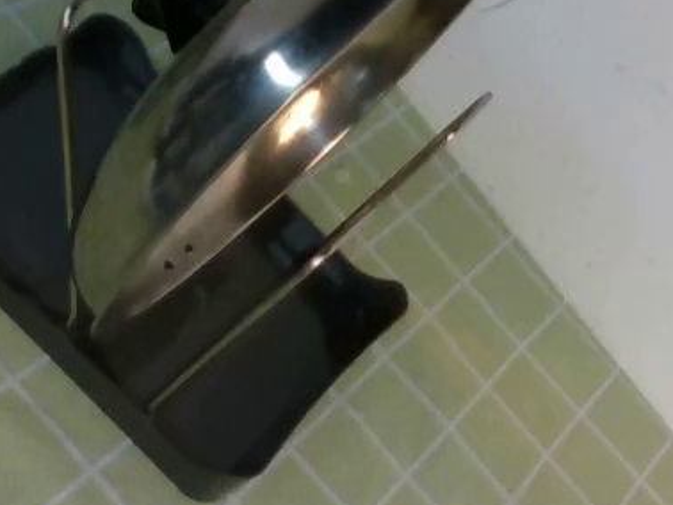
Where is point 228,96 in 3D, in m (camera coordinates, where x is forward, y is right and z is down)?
(0.303, -0.030, -0.043)

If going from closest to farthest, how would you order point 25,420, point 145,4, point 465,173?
1. point 145,4
2. point 25,420
3. point 465,173

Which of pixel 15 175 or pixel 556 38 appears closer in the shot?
pixel 15 175

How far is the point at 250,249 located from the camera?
0.52 metres

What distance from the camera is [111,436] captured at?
17.38 inches

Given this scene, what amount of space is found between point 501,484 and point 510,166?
18.1cm

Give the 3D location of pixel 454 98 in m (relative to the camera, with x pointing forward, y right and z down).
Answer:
(0.613, 0.066, -0.086)

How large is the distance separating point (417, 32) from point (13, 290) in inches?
7.59

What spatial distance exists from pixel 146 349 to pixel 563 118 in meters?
0.26

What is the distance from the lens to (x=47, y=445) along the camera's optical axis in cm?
42.6

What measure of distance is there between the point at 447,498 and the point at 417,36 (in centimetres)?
21.9

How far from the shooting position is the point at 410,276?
0.57 metres

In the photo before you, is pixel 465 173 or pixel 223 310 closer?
pixel 223 310

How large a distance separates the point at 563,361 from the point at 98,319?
317 millimetres

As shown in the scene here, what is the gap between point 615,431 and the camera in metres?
0.59

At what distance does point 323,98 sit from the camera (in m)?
0.44

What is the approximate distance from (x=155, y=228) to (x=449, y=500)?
25.3cm

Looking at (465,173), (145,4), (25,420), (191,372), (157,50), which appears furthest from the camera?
(465,173)

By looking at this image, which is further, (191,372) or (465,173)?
(465,173)

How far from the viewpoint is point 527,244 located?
2.043ft

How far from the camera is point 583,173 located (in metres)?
0.58

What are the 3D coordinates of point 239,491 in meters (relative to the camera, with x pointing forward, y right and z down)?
(0.459, -0.042, 0.103)

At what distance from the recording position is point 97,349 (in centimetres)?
44.5
